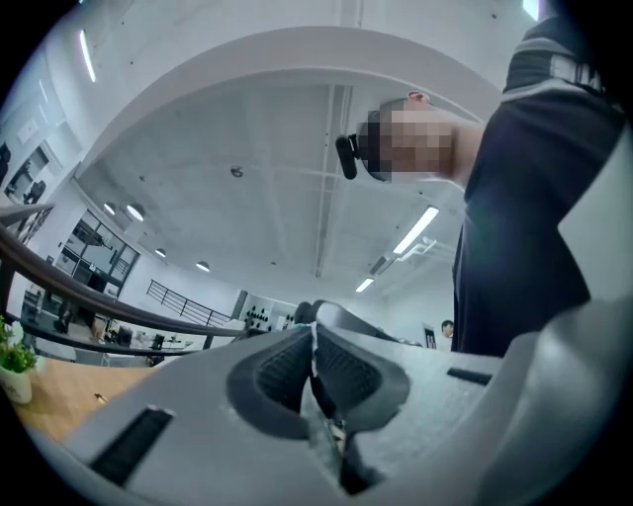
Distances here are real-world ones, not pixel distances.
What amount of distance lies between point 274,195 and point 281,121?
1.484m

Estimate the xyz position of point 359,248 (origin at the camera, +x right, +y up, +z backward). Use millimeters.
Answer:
(1204, 120, -3888)

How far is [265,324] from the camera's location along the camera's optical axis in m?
6.179

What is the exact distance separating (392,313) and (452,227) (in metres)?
3.716

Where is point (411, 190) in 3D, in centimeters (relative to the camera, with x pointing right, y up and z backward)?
(163.9, 106.0, -214.3)

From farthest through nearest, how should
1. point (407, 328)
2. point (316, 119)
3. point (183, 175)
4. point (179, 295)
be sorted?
point (179, 295), point (407, 328), point (183, 175), point (316, 119)

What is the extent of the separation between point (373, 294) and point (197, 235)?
23.975 ft

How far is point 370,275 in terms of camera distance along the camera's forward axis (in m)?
3.777

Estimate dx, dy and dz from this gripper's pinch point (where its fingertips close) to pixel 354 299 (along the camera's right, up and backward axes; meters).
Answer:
(1.558, -1.787, -5.467)

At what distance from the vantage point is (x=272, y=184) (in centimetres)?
276.3

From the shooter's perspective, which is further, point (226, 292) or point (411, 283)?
point (226, 292)

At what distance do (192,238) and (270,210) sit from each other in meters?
4.388

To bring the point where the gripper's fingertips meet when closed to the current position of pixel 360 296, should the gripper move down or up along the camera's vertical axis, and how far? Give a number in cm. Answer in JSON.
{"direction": "down", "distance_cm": 169.0}

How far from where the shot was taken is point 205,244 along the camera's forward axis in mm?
5377

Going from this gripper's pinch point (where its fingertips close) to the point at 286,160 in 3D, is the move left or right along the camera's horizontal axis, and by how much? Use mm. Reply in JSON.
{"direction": "left", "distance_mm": 488}

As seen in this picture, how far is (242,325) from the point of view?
4228 mm

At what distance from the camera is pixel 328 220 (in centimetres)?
323.3

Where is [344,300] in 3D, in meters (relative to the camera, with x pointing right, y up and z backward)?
(1.170, -1.865, -5.569)

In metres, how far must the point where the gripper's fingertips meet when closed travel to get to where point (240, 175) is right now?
2.410

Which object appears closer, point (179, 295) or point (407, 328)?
point (407, 328)

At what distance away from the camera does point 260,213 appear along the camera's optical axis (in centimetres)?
351.8

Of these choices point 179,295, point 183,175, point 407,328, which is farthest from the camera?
point 179,295

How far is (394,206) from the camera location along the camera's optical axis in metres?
2.587

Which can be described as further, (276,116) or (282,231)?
(282,231)

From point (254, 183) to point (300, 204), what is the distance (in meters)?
1.043

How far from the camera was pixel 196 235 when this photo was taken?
4912 millimetres

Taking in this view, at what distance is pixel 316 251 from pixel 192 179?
3.795 metres
